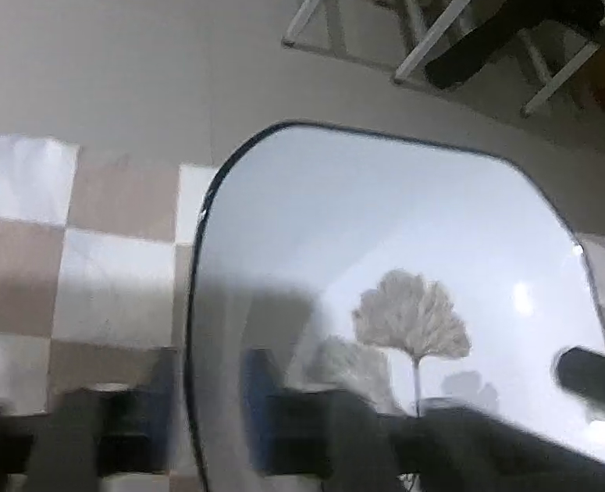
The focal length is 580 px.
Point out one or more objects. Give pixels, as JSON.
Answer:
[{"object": "square white plate", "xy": [386, 251]}]

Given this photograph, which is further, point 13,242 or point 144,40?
point 144,40

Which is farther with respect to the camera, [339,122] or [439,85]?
[439,85]

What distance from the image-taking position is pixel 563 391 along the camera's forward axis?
0.189 m

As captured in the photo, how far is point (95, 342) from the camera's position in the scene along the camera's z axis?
0.178m

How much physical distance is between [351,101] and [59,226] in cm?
139.8

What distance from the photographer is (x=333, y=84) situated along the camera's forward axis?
4.977 feet

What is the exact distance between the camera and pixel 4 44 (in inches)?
44.31

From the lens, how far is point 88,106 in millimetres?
1156

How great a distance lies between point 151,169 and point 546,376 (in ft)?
0.541

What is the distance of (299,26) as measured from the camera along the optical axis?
1.470 m

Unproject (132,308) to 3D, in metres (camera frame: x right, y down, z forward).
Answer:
(-0.057, 0.021, 0.189)

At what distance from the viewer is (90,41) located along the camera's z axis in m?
1.235

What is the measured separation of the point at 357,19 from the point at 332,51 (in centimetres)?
21.3

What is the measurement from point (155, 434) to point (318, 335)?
0.092 meters

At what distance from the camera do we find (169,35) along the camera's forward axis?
1.348 metres

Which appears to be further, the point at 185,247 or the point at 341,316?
the point at 185,247

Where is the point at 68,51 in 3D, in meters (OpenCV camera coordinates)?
(-0.521, -0.442, 1.195)
